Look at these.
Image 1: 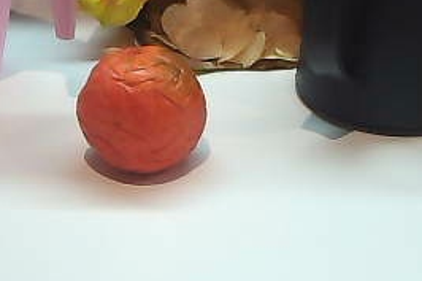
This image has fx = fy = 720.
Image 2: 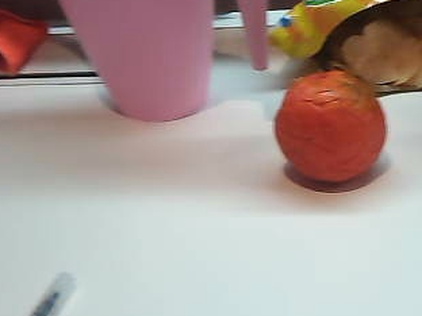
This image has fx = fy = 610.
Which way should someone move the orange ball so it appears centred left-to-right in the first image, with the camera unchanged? right
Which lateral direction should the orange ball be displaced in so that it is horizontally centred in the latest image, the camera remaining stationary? left
